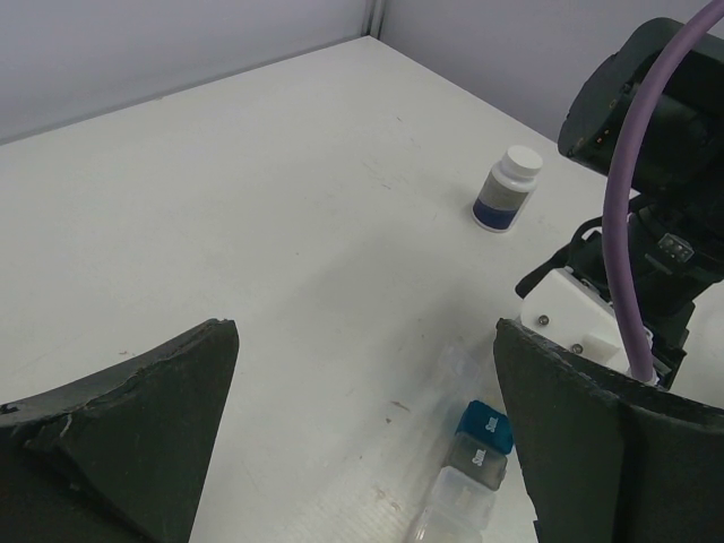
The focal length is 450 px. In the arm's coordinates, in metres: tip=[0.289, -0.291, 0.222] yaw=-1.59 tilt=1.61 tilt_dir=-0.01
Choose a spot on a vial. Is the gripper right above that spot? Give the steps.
Vial: pixel (511, 181)
Spot straight below the gripper: (311, 498)
Offset right in the picture ≈ 0.172 m
Offset up in the picture ≈ 0.286 m
Picture right, in the arm's axes = (cos(yaw), sin(yaw)) = (cos(-1.59), sin(-1.59)) = (-0.019, -1.000)
Picture up, in the arm's axes = (-sin(yaw), cos(yaw)) = (1.000, -0.019)
Move = offset right × picture right + offset up × picture up = 0.172 × (-0.019, -1.000) + 0.286 × (1.000, -0.019) = (0.283, -0.177) m
Goal = tip + move = (0.289, -0.291) + (0.283, -0.177) = (0.572, -0.468) m
Distance to move = √(0.283² + (-0.177)²) = 0.334 m
Lined up (within 0.02 m)? 0.334 ≥ 0.02, so no
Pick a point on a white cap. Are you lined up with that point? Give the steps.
White cap: pixel (522, 161)
Spot straight below the gripper: (311, 498)
Offset right in the picture ≈ 0.175 m
Offset up in the picture ≈ 0.295 m
Picture right, in the arm's axes = (cos(yaw), sin(yaw)) = (cos(-1.59), sin(-1.59)) = (-0.019, -1.000)
Picture up, in the arm's axes = (-sin(yaw), cos(yaw)) = (1.000, -0.019)
Move = offset right × picture right + offset up × picture up = 0.175 × (-0.019, -1.000) + 0.295 × (1.000, -0.019) = (0.292, -0.181) m
Goal = tip + move = (0.289, -0.291) + (0.292, -0.181) = (0.581, -0.472) m
Distance to move = √(0.292² + (-0.181)²) = 0.344 m
Lined up (within 0.02 m)? 0.344 ≥ 0.02, so no
